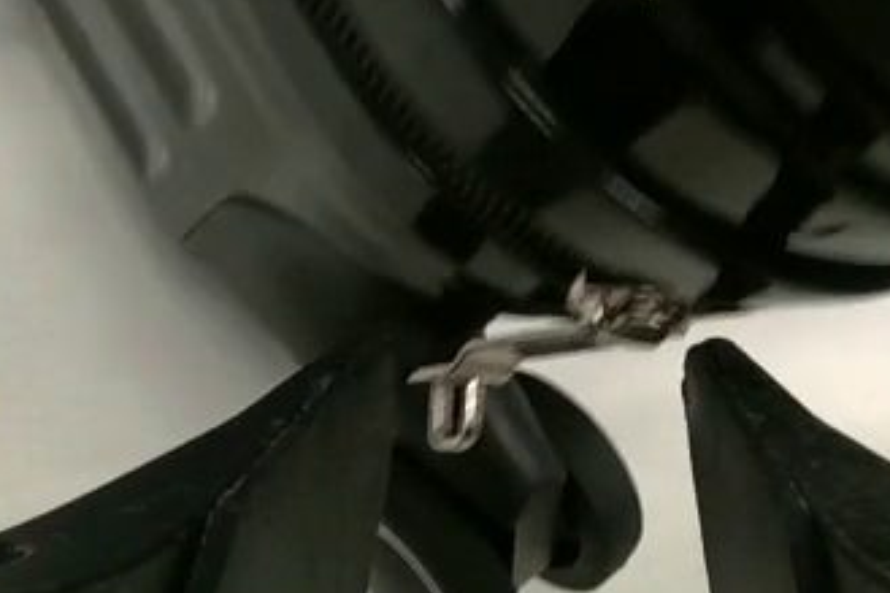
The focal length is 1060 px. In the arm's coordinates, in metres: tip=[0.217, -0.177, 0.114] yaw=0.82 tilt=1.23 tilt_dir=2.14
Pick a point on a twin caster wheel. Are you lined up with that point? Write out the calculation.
Twin caster wheel: at (539, 504)
Where the gripper would land if lowered vertically: (278, 428)
Gap right in the image: about 0.034 m
Gap up in the image: about -0.017 m
Image right, in the arm's axes = (cos(yaw), sin(yaw)) = (cos(0.82), sin(0.82)) = (0.682, 0.731)
Image up, in the arm's axes = (-sin(yaw), cos(yaw)) = (-0.731, 0.682)
Move = gap right * image right + gap up * image up = 0.034 * (0.682, 0.731) + (-0.017) * (-0.731, 0.682) = (0.036, 0.013) m
Goal = tip + move = (0.217, -0.177) + (0.036, 0.013) = (0.253, -0.164) m
Distance to move = sqrt(0.036^2 + 0.013^2) = 0.038 m
Lined up (within 0.02 m)? 0.038 >= 0.02, so no
